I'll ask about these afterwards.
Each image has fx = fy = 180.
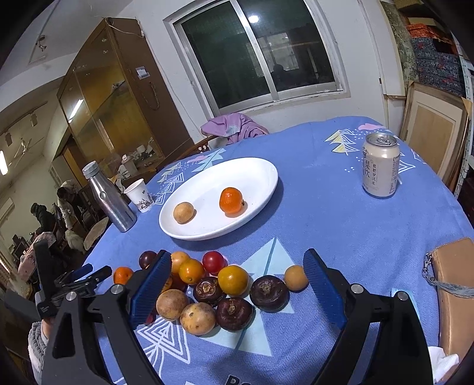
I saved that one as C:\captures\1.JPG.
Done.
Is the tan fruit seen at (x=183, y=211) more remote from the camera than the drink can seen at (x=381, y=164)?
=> yes
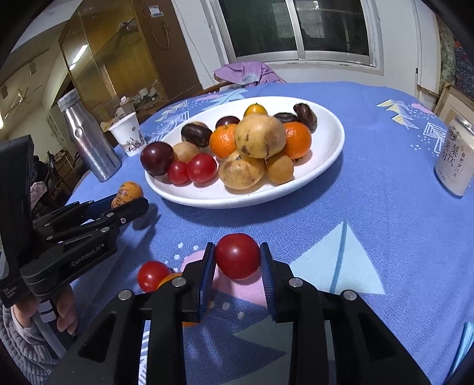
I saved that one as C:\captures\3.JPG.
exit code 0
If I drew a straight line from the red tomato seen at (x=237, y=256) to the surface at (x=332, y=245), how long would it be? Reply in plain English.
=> The actual distance between the red tomato seen at (x=237, y=256) and the surface at (x=332, y=245) is close to 7.8 centimetres.
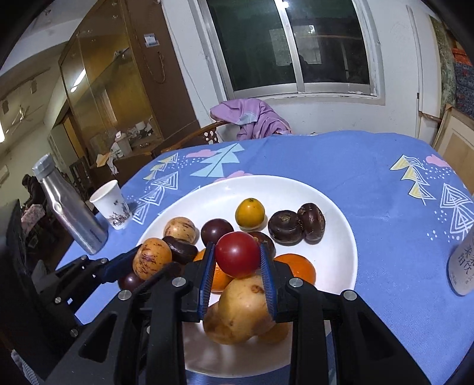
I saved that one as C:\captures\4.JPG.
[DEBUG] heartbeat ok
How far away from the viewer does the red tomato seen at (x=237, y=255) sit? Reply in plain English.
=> The distance from the camera to the red tomato seen at (x=237, y=255) is 10.7 centimetres.
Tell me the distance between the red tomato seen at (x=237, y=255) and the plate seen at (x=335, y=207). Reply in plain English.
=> The red tomato seen at (x=237, y=255) and the plate seen at (x=335, y=207) sit about 13.7 centimetres from each other.
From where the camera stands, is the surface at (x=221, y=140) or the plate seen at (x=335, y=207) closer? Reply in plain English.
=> Looking at the surface at (x=221, y=140) and the plate seen at (x=335, y=207), the camera sits closer to the plate seen at (x=335, y=207).
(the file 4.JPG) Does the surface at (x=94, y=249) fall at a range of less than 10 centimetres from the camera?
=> no
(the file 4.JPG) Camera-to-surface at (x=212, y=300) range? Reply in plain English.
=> As far as I can tell, the surface at (x=212, y=300) is 16.8 centimetres from the camera.
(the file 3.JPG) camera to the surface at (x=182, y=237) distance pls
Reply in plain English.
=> The surface at (x=182, y=237) has a depth from the camera of 17.2 centimetres.
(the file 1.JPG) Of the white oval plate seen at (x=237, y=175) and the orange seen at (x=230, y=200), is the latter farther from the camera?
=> no
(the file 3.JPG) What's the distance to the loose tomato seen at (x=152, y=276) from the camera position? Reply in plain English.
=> The estimated depth of the loose tomato seen at (x=152, y=276) from the camera is 12.2 centimetres.
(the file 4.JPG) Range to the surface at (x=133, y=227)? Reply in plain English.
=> The depth of the surface at (x=133, y=227) is 31.4 centimetres.
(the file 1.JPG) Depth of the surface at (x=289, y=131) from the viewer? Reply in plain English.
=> As far as I can tell, the surface at (x=289, y=131) is 56.1 centimetres from the camera.
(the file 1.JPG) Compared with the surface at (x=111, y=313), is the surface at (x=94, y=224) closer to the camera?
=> no
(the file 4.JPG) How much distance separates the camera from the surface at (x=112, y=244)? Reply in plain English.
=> The distance from the camera to the surface at (x=112, y=244) is 29.2 centimetres.
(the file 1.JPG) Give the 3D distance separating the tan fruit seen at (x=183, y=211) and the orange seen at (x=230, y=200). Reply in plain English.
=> A straight line from the tan fruit seen at (x=183, y=211) to the orange seen at (x=230, y=200) would be 10.8 centimetres long.
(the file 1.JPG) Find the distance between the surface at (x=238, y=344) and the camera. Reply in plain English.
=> The image puts the surface at (x=238, y=344) at a depth of 15.5 centimetres.
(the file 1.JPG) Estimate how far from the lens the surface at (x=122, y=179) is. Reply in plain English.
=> The depth of the surface at (x=122, y=179) is 135.4 centimetres.
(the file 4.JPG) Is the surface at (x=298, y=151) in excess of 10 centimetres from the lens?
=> yes
